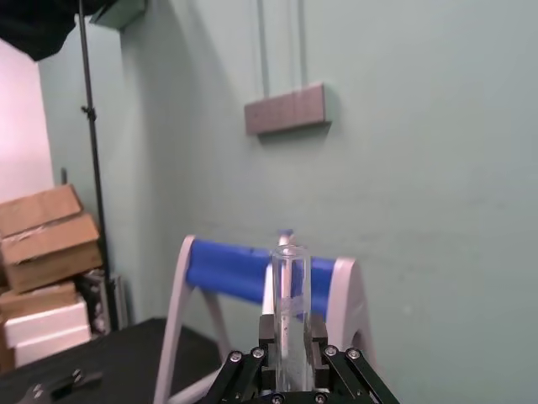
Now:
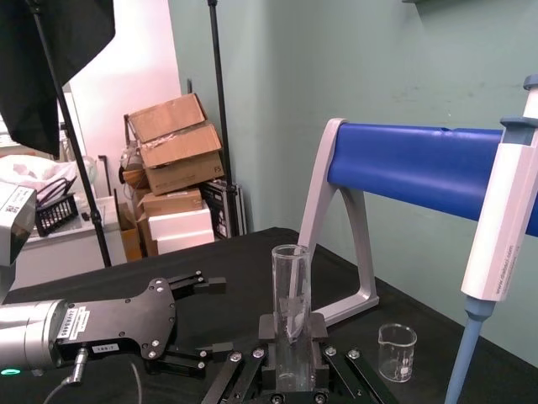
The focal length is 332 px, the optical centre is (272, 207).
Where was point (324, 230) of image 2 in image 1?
[204, 313]
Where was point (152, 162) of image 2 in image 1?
[15, 257]
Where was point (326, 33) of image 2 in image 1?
[195, 146]
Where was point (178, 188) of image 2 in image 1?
[47, 283]
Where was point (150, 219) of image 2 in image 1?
[8, 322]
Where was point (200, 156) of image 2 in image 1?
[75, 248]
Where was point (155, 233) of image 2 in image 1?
[14, 339]
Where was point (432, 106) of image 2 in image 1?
[275, 208]
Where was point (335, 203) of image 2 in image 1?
hidden
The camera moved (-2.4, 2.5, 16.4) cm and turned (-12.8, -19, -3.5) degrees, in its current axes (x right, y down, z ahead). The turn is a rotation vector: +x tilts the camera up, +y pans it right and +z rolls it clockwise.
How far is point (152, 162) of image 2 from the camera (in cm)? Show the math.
Match in image 1: (15, 257)
Lens distortion: small
With the camera's turn undone = (15, 257) rotated by (12.8, 19, 3.5) degrees = (160, 170)
Disparity in x = 160 − 152 = 8 px, too small to triangulate
Depth by eye ≈ 166.3 cm
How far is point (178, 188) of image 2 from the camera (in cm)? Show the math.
Match in image 1: (47, 283)
Lens distortion: small
With the camera's turn undone = (47, 283) rotated by (12.8, 19, 3.5) degrees = (184, 193)
Disparity in x = 184 − 178 = 6 px, too small to triangulate
Depth by eye ≈ 181.2 cm
